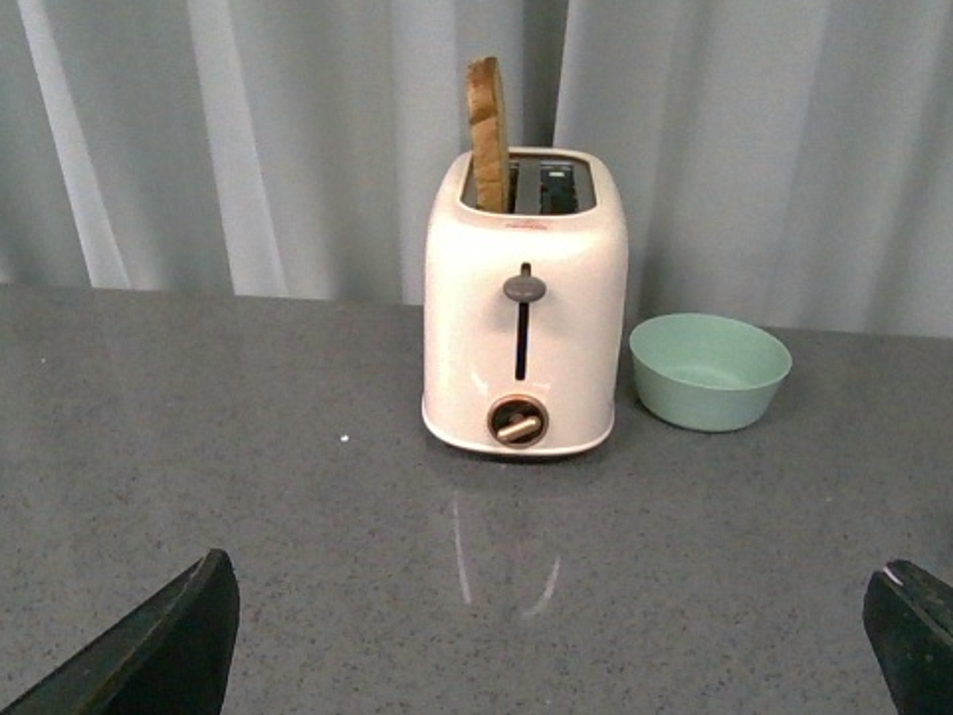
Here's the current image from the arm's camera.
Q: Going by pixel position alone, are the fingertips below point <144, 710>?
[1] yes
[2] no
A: [2]
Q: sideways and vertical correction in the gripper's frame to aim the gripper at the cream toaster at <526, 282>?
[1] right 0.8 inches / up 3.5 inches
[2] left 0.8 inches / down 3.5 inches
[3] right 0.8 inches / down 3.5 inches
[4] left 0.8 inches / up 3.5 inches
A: [3]
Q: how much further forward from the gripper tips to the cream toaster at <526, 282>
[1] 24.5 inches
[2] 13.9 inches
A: [2]
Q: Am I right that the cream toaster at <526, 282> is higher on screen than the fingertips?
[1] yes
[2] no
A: [1]
